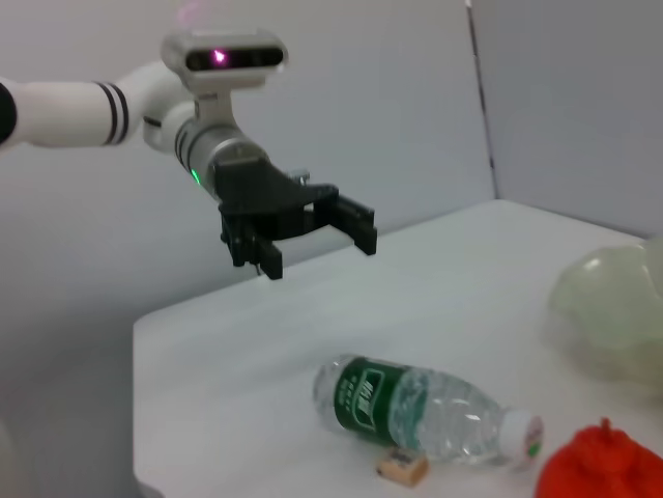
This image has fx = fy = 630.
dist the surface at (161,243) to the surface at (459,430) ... 584 millimetres
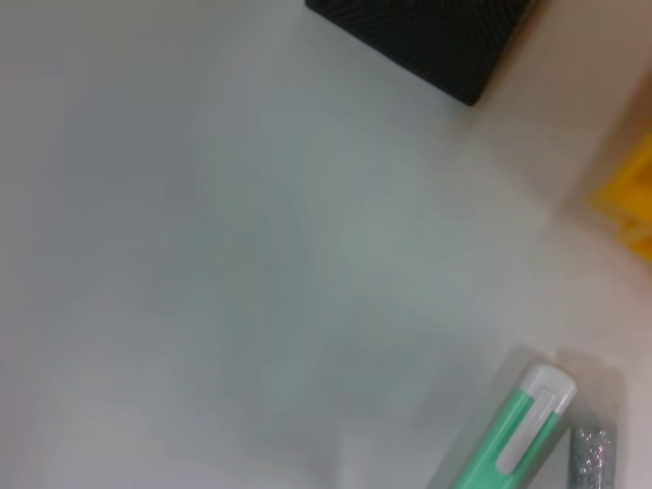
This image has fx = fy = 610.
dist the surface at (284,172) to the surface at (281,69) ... 38 millimetres
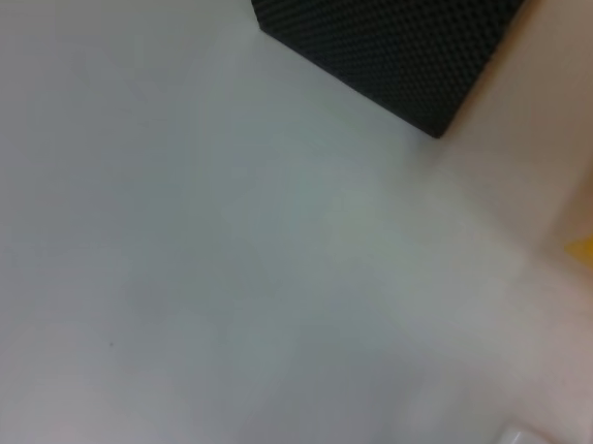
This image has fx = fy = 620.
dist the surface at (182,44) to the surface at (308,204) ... 70 millimetres
